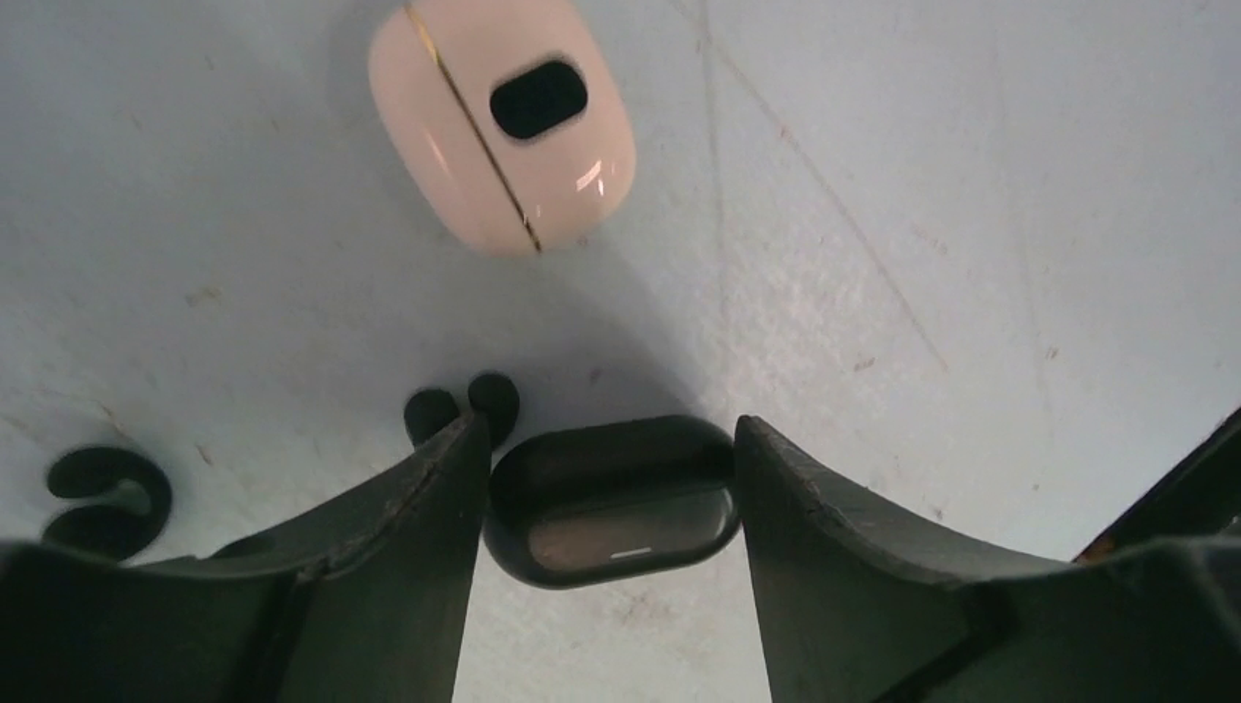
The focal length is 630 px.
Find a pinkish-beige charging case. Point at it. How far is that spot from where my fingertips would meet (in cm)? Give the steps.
Where the fingertips would meet: pixel (614, 427), depth ≈ 14.9 cm
Pinkish-beige charging case: pixel (493, 87), depth ≈ 11.6 cm
Forward = object depth − fingertip depth = 11.6 − 14.9 = -3.3 cm
Right of the fingertips ≈ -2.2 cm
Down from the fingertips ≈ -6.7 cm
Straight-line distance = √(forward² + right² + down²) = √((-3.3)² + (-2.2)² + (-6.7)²) = 7.8 cm
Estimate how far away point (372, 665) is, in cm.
7.9
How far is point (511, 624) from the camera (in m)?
0.174
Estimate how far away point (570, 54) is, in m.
0.119
